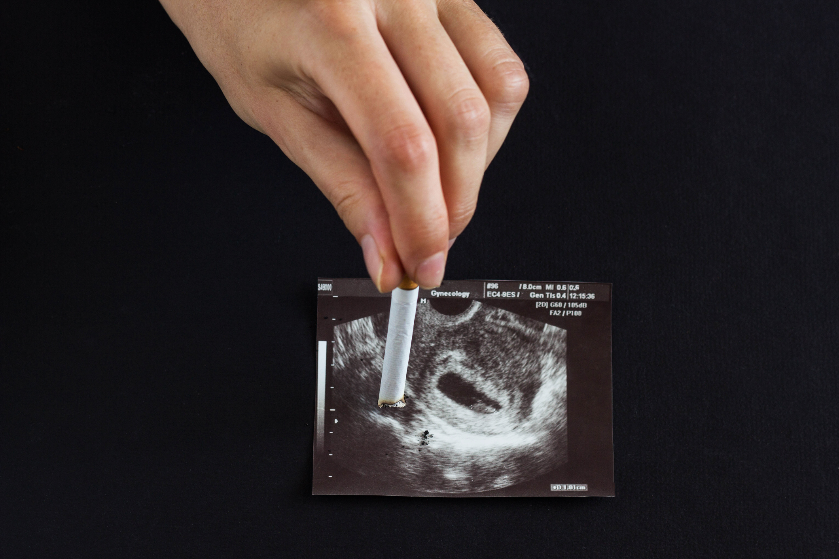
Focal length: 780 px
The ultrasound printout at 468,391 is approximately 3.8 in in width.
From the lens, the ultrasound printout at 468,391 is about 10.1 in away.
